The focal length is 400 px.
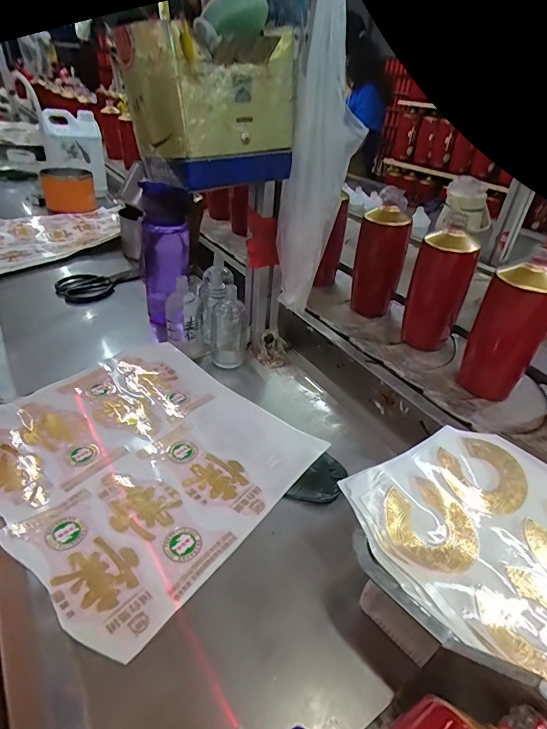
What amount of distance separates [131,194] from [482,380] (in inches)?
28.07

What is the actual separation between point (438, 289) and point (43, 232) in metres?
0.822

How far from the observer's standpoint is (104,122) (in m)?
1.396

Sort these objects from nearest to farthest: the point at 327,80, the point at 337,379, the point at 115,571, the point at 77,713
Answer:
the point at 77,713
the point at 115,571
the point at 327,80
the point at 337,379

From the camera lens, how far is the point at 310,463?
0.466 meters

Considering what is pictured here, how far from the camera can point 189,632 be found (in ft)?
1.032

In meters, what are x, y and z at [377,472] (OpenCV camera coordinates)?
(0.094, 0.098, 0.366)

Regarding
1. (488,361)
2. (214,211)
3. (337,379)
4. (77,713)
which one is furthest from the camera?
(214,211)

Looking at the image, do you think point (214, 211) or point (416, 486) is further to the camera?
point (214, 211)

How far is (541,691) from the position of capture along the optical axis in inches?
7.83

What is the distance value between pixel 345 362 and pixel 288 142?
304 mm

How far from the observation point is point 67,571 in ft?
1.125

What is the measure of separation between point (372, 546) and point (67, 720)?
0.239 meters

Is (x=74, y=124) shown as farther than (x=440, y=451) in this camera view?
Yes

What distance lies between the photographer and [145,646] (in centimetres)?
30.5

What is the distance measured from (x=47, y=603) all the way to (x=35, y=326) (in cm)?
89.8

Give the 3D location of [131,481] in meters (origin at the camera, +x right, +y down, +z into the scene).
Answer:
(-0.150, 0.123, 0.425)

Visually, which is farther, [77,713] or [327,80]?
[327,80]

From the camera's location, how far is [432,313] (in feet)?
2.029

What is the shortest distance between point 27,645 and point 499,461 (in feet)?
1.443

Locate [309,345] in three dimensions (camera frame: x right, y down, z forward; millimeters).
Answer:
(60, -32, 674)

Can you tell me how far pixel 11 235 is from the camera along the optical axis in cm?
86.1

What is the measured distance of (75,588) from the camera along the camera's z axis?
332 mm
